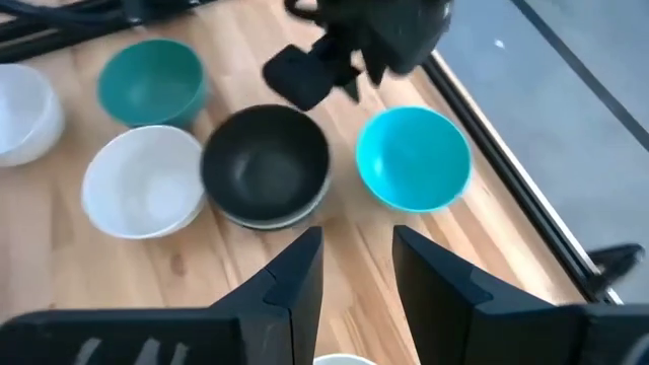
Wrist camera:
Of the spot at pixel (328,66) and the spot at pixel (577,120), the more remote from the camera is the spot at pixel (577,120).
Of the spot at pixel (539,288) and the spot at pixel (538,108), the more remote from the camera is the spot at pixel (538,108).
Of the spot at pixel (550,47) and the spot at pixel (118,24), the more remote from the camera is the spot at pixel (550,47).
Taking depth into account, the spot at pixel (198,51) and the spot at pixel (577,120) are 172 centimeters apart.
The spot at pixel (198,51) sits 58 centimeters from the camera.
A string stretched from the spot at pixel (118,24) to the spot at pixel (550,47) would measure 198 centimeters.
